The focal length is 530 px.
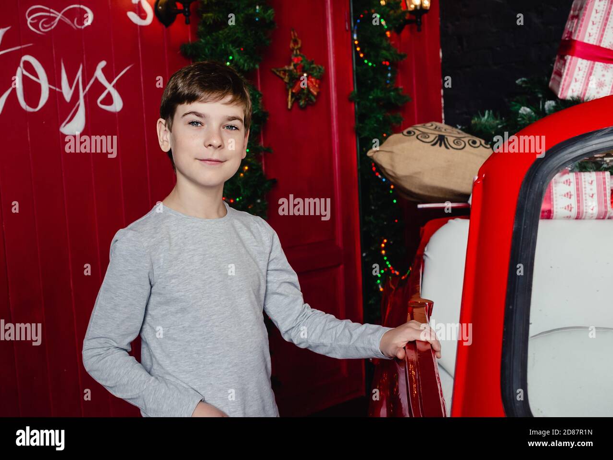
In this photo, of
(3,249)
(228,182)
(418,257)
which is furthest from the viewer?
(228,182)

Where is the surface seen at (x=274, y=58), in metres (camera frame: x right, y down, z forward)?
(-0.18, -0.97, 2.97)

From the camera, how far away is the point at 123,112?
238 cm

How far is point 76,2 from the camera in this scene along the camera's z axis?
7.30ft

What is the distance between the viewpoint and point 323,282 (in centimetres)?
328

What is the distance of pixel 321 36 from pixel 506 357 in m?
2.74

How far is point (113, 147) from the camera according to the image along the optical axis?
2352 millimetres

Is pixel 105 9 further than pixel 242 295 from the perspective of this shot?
Yes

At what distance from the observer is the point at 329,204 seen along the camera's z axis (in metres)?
3.30

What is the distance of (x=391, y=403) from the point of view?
122 cm

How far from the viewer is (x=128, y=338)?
3.65ft

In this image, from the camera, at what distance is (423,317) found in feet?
3.70

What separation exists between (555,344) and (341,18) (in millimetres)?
2851

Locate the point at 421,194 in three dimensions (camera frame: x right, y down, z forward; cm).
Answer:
(52, -16, 237)

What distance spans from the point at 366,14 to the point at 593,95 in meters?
1.53

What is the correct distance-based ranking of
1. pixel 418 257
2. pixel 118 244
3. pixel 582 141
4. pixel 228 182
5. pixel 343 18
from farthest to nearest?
pixel 343 18 > pixel 228 182 > pixel 418 257 > pixel 118 244 > pixel 582 141

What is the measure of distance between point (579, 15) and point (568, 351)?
202 cm

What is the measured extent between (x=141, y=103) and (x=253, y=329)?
159 cm

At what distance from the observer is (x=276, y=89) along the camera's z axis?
301 centimetres

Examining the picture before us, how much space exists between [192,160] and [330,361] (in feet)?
7.78

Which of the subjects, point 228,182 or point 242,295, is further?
point 228,182

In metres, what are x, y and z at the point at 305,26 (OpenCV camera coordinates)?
(-0.01, -1.21, 3.13)
